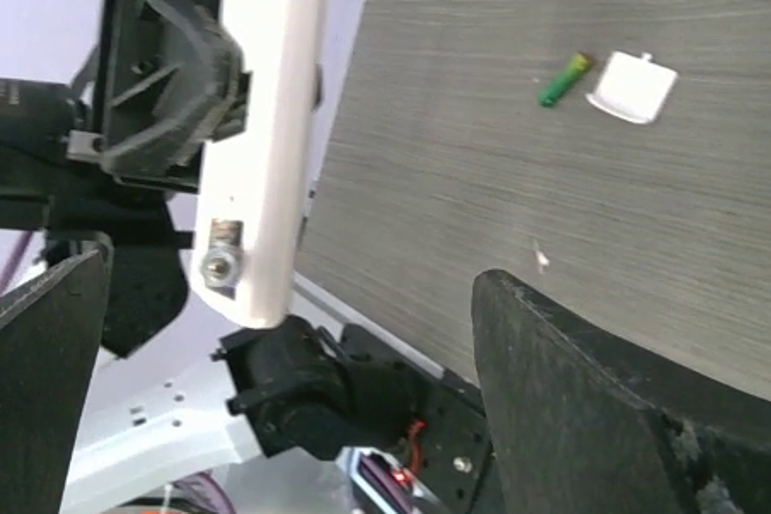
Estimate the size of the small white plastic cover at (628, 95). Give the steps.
Actual span ~ 3.9 cm
Endpoints: (616, 117), (650, 58)
Span in the image = sqrt((650 - 616)**2 + (117 - 58)**2) = 68 px
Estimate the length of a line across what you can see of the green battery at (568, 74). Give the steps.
Actual span ~ 4.2 cm
Endpoints: (540, 103), (587, 56)
Span in the image = sqrt((587 - 540)**2 + (103 - 56)**2) = 66 px
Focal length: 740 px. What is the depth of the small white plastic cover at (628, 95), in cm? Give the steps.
Distance from the camera = focal length * actual span / span in the image = 740 * 3.9 / 68 = 42.4 cm
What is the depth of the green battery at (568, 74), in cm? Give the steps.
Distance from the camera = focal length * actual span / span in the image = 740 * 4.2 / 66 = 47.1 cm
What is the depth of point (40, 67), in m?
0.697
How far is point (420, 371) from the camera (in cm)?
55.3
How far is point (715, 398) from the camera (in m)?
0.082
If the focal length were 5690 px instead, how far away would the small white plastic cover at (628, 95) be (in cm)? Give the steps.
Distance from the camera = focal length * actual span / span in the image = 5690 * 3.9 / 68 = 326.3 cm
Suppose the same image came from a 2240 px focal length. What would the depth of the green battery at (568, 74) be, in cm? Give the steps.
Distance from the camera = focal length * actual span / span in the image = 2240 * 4.2 / 66 = 142.5 cm
